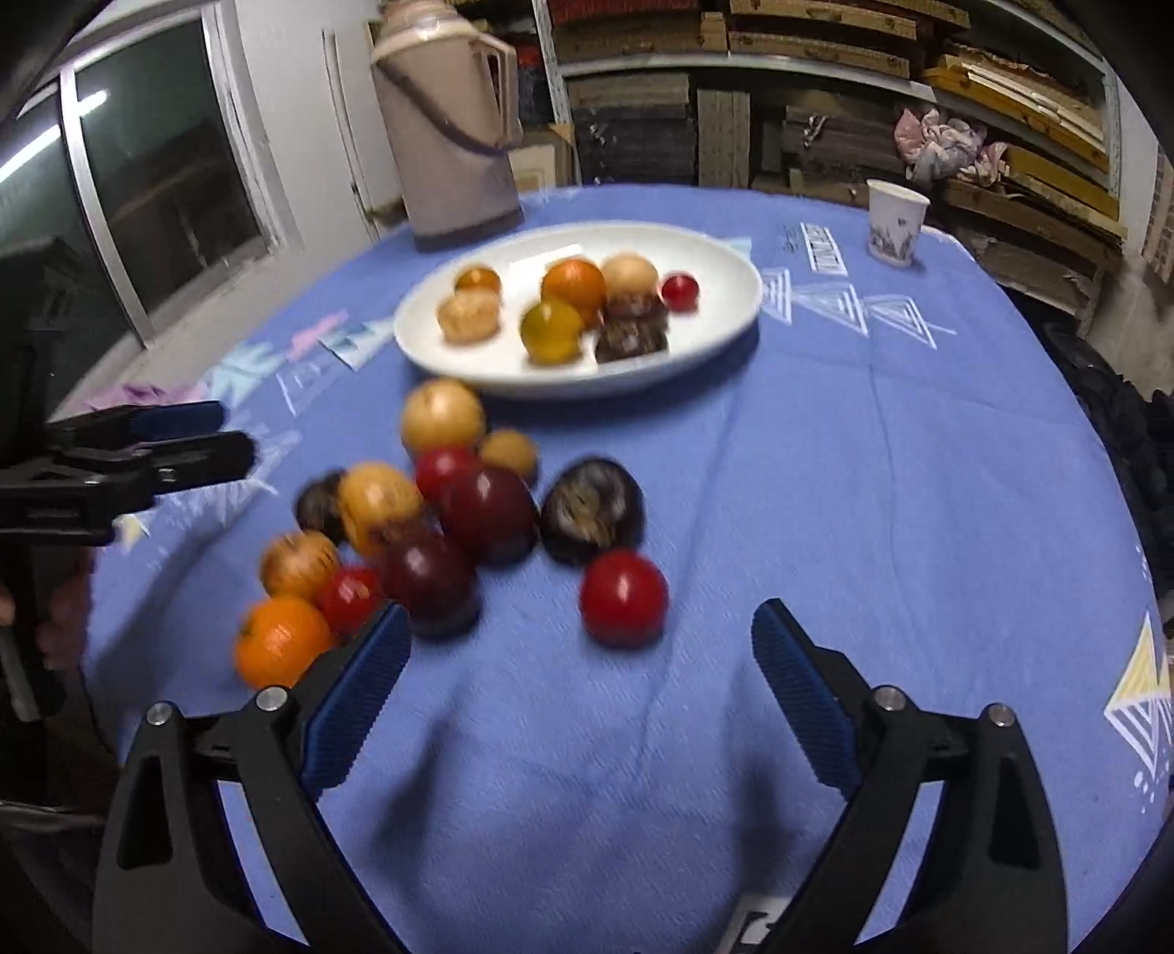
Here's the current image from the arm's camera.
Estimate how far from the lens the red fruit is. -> 14.3cm
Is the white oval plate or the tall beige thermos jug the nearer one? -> the white oval plate
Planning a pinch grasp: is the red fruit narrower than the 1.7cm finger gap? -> nope
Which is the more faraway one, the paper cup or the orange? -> the paper cup
